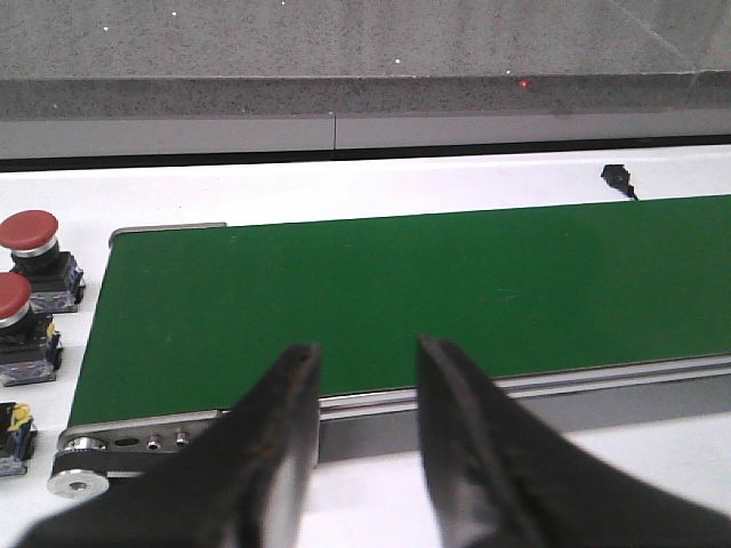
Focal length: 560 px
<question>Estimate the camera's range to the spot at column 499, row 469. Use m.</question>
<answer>around 0.072 m</answer>
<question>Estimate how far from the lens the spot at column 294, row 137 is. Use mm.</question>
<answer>around 583 mm</answer>
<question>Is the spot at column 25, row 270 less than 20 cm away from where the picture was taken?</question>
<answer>nope</answer>
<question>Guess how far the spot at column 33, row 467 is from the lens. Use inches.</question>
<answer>around 13.4 in</answer>
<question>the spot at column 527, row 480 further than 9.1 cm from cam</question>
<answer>nope</answer>
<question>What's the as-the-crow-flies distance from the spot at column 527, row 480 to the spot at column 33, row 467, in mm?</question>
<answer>around 367 mm</answer>
